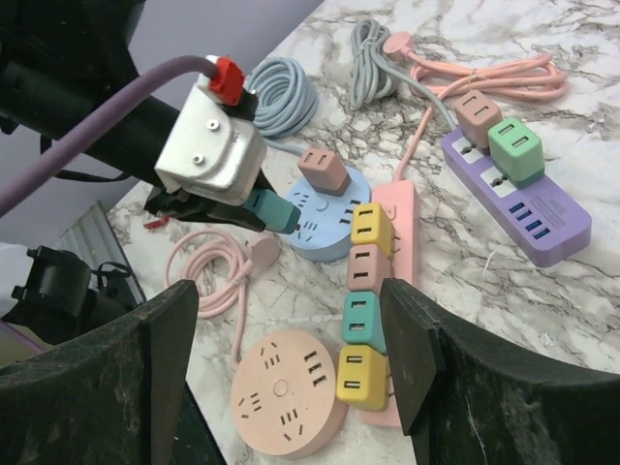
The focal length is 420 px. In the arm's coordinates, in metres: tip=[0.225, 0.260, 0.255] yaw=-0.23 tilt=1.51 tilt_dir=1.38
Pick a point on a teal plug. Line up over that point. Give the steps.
Teal plug: pixel (515, 144)
Going straight down, the gripper lands at: (436, 419)
Gap right in the picture ≈ 0.112 m
Gap up in the picture ≈ 0.175 m
Picture right, in the arm's axes = (cos(yaw), sin(yaw)) = (cos(-0.23), sin(-0.23)) = (0.974, -0.228)
Picture up, in the arm's axes = (-sin(yaw), cos(yaw)) = (0.228, 0.974)
Move = gap right · picture right + gap up · picture up = 0.112 · (0.974, -0.228) + 0.175 · (0.228, 0.974) = (0.149, 0.145) m
Goal = tip + move = (0.225, 0.260) + (0.149, 0.145) = (0.374, 0.405) m
Distance to move = √(0.149² + 0.145²) = 0.208 m
Lined up to begin with (within 0.02 m)? 0.208 ≥ 0.02, so no
